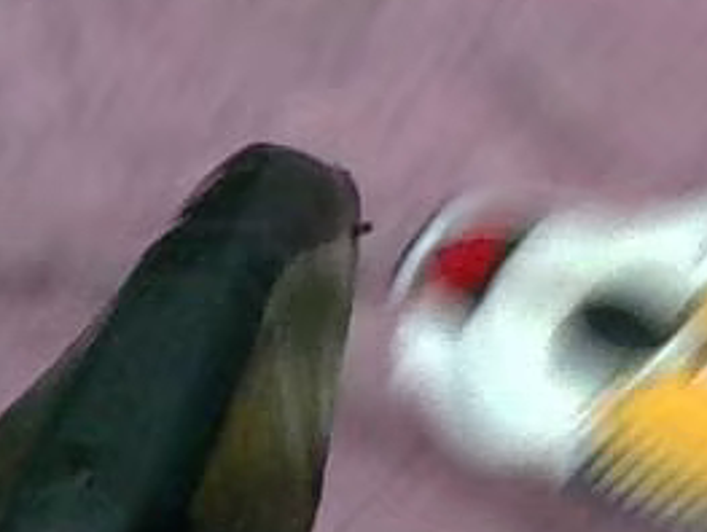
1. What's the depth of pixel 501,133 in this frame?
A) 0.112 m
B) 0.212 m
B) 0.212 m
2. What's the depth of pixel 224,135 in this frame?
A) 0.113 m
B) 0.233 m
B) 0.233 m
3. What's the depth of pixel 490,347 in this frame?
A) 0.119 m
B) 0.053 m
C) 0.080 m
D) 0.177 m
D) 0.177 m
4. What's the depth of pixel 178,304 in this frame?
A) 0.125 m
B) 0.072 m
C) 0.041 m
B) 0.072 m
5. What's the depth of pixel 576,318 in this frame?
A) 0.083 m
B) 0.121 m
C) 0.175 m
C) 0.175 m
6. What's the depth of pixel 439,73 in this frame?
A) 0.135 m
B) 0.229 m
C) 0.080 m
B) 0.229 m
